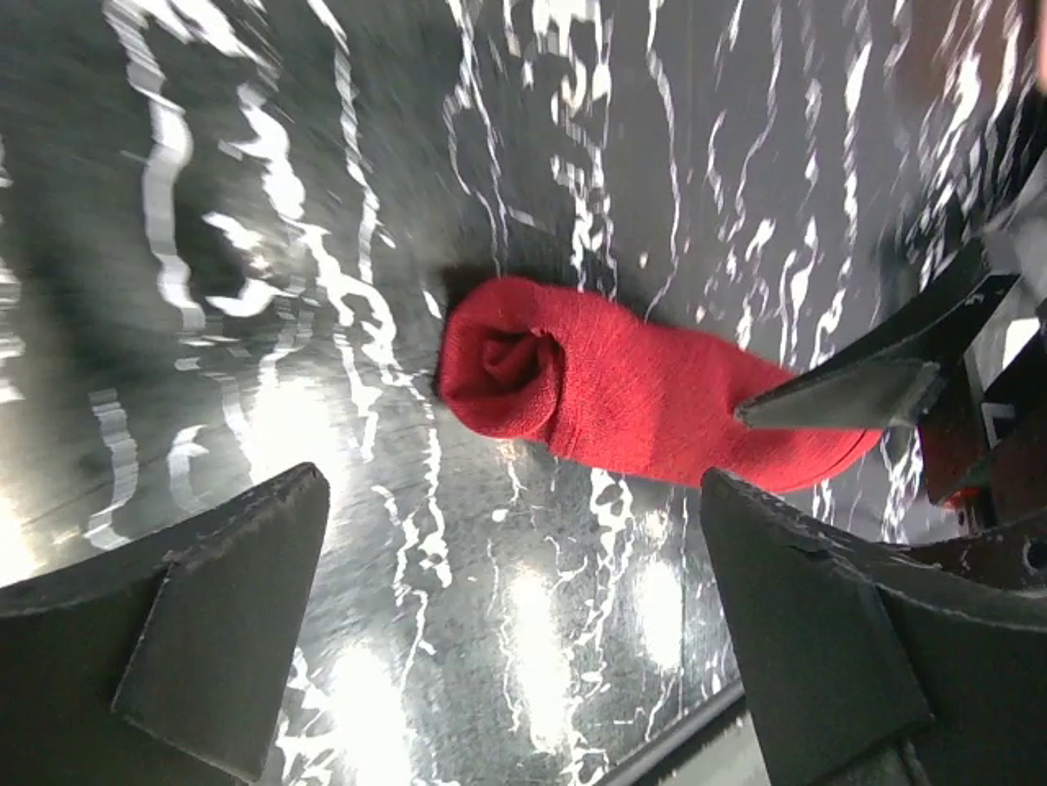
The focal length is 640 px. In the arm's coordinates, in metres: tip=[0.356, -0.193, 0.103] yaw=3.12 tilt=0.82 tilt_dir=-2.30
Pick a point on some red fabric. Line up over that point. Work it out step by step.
Red fabric: pixel (553, 367)
Spot straight below the gripper: (367, 393)
Offset right in the image ≈ 0.046 m
Offset up in the image ≈ 0.013 m
Image right, in the arm's axes = (cos(yaw), sin(yaw)) = (cos(3.12), sin(3.12)) = (-1.000, 0.022)
Image up, in the arm's axes = (-sin(yaw), cos(yaw)) = (-0.022, -1.000)
Move = offset right * image right + offset up * image up = 0.046 * (-1.000, 0.022) + 0.013 * (-0.022, -1.000) = (-0.046, -0.012) m
New position = tip + move = (0.356, -0.193) + (-0.046, -0.012) = (0.310, -0.205) m
Distance to move = sqrt((-0.046)^2 + (-0.012)^2) = 0.048 m
Lined up before the move (within 0.02 m)? 0.048 >= 0.02, so no
